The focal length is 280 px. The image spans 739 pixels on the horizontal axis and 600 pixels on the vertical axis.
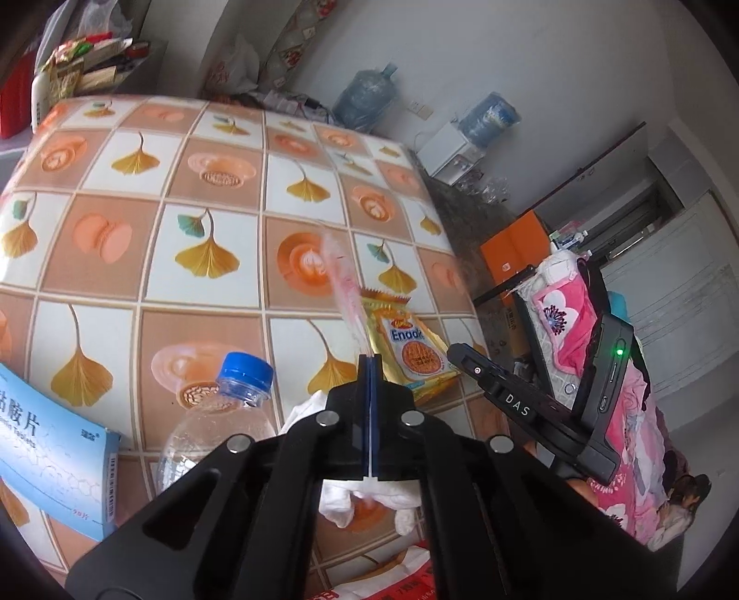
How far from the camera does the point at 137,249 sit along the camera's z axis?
16.3 cm

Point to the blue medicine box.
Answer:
(50, 454)

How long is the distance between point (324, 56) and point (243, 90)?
20.25 inches

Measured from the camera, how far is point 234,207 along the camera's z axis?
0.235 metres

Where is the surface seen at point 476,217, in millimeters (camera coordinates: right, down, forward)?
(787, -572, 1973)

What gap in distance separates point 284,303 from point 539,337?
3.635 ft

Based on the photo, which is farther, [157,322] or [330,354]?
[330,354]

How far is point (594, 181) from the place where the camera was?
2270 mm

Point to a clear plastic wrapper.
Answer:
[344, 295]

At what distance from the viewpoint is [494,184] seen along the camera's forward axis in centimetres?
227.6

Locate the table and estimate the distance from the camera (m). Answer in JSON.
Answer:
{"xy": [138, 221], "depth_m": 0.170}

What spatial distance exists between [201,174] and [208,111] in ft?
0.538

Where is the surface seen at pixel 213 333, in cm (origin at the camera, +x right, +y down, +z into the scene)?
(-11.2, 2.9, 17.8)

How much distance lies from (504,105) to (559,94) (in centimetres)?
65.1

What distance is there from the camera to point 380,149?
498 mm

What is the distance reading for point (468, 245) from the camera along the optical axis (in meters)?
1.644

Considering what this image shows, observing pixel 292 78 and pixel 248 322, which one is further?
pixel 292 78

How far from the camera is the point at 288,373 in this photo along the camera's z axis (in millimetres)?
199

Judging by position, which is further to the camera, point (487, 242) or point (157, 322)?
point (487, 242)

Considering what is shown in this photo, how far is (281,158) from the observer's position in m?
0.301
